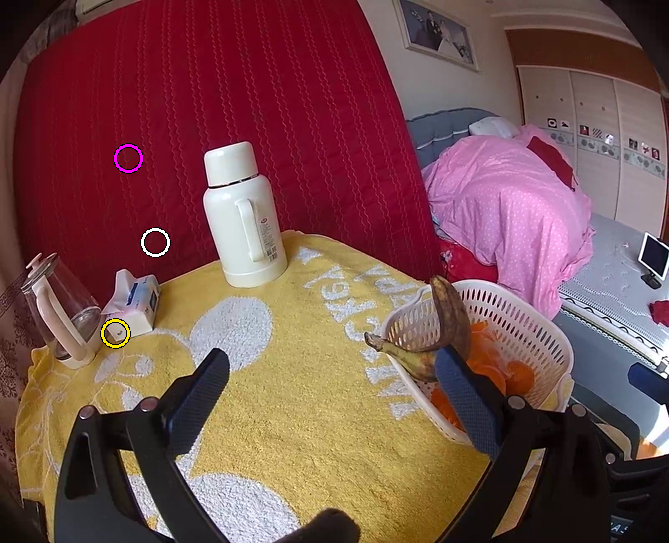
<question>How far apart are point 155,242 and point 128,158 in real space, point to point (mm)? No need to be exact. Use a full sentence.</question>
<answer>In the real scene, point 155,242 and point 128,158 are separated by 313mm, point to point.</answer>
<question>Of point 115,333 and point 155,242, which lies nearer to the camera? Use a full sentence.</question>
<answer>In the comparison between point 115,333 and point 155,242, the closer to the camera is point 115,333.</answer>
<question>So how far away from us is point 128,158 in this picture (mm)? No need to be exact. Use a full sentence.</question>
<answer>From the viewpoint of this photo, point 128,158 is 578mm away.</answer>
